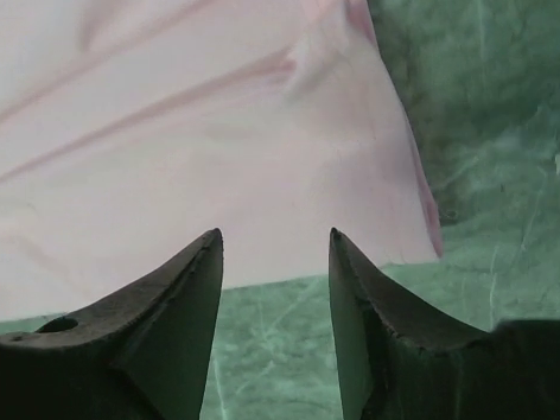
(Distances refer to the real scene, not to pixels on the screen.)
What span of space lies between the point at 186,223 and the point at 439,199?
0.422 feet

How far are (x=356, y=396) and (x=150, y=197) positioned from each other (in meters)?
0.185

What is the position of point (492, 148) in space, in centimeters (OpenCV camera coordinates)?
(7.9, -2.3, 17.0)

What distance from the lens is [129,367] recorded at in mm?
69

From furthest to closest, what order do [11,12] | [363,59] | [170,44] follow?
[11,12], [170,44], [363,59]

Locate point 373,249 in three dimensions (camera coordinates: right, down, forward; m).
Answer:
(0.042, 0.018, 0.210)

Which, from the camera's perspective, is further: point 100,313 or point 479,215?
point 479,215

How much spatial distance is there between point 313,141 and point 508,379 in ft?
0.551

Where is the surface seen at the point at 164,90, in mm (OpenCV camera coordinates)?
(-53, -55, 213)

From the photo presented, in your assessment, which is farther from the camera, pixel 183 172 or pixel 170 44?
pixel 183 172

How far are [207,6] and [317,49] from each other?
0.163ft

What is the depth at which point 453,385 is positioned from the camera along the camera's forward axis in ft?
0.145

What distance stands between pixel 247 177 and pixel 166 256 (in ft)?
0.260

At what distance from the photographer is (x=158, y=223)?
0.836 feet

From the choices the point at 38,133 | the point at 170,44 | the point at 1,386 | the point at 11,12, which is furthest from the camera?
the point at 38,133

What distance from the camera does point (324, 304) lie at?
0.776ft

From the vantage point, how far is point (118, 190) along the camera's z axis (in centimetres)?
25.4

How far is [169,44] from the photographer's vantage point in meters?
0.201

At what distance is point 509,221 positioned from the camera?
0.180m

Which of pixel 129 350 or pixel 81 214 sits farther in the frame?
pixel 81 214

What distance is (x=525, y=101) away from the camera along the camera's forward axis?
0.519 feet

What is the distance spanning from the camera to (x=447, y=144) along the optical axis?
0.175 m

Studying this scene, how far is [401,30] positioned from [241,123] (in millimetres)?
79
